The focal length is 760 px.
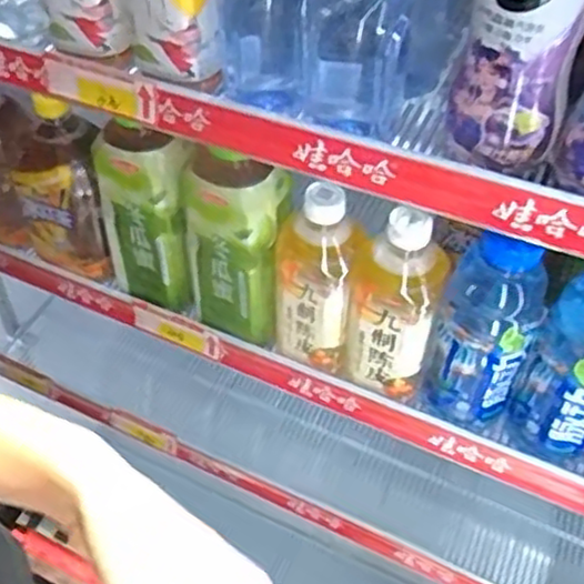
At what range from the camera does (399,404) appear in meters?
0.648

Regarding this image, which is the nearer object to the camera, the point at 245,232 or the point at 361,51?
the point at 361,51

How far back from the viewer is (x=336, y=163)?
47.5 centimetres

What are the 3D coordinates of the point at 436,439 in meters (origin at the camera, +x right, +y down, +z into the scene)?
(0.118, 0.120, 0.642)

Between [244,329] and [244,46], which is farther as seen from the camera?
[244,329]

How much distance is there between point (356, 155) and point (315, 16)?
0.294ft

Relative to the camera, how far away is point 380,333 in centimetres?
59.5

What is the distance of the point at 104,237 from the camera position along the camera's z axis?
2.270 feet

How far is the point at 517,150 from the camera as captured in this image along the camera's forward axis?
0.443 meters

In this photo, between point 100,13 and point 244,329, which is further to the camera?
point 244,329

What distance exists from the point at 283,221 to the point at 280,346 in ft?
0.451

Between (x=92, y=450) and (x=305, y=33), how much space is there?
285 mm

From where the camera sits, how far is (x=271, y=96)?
514 millimetres

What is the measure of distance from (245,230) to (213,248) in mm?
42

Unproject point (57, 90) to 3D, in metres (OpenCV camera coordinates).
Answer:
(-0.172, -0.148, 0.536)

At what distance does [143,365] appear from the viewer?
3.446 feet

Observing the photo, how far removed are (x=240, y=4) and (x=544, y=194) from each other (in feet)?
0.739

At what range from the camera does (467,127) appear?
459 millimetres

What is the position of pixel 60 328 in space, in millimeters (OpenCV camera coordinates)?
(-319, 49, 1020)

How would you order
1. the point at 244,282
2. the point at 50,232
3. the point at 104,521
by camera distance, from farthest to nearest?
the point at 50,232
the point at 244,282
the point at 104,521

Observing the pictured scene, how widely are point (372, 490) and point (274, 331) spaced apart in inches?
20.26

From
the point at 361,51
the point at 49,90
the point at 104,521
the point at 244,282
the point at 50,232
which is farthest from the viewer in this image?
the point at 50,232

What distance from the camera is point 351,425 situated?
0.929 m
